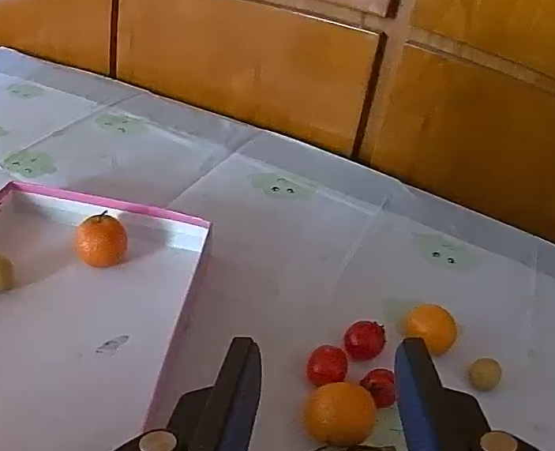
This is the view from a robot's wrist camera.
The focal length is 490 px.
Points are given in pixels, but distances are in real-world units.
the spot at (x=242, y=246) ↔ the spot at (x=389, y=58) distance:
25.8 cm.
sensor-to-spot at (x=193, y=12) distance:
55.0 cm.
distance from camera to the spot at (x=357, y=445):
25.4 cm.
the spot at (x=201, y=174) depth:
46.9 cm.
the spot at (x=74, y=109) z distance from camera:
54.3 cm.
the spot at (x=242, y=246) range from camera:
39.7 cm.
